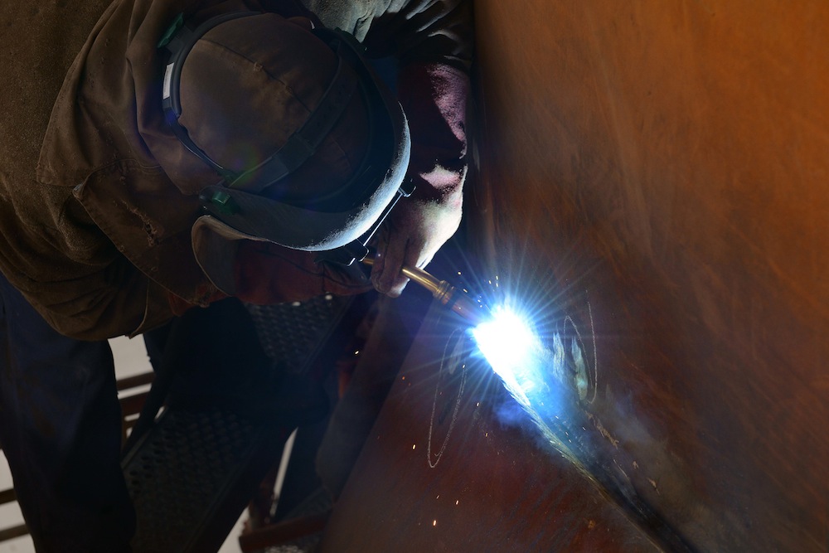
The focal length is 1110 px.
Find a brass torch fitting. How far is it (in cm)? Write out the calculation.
Pixel: (444, 293)
Endpoints: (370, 255), (486, 318)
Apparent size = sqrt((486 - 370)**2 + (318 - 255)**2) = 132 px
True size ~ 14.0 cm
Distance from the camera = focal length * true size / apparent size = 1110 * 14.0 / 132 = 117.7 cm
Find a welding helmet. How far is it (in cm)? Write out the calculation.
Pixel: (286, 131)
Endpoints: (179, 19), (375, 228)
Apparent size = sqrt((375 - 179)**2 + (228 - 19)**2) = 287 px
True size ~ 28.0 cm
Distance from the camera = focal length * true size / apparent size = 1110 * 28.0 / 287 = 108.3 cm
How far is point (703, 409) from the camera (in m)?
0.83
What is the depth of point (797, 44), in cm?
68.2
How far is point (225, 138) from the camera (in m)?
1.06
